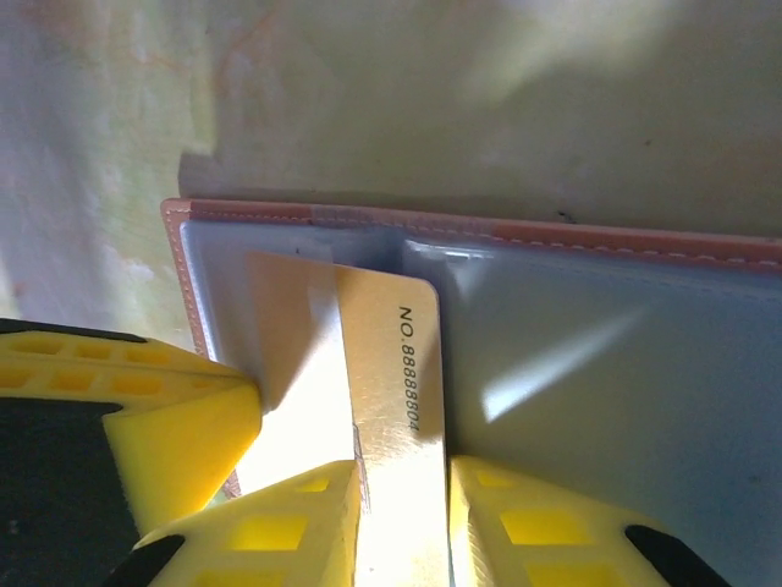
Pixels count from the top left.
**Question:** Hey, is the pale yellow card near column 380, row 355 within 4.2cm of your fingertips right now? (Y/N)
**Answer:** Y

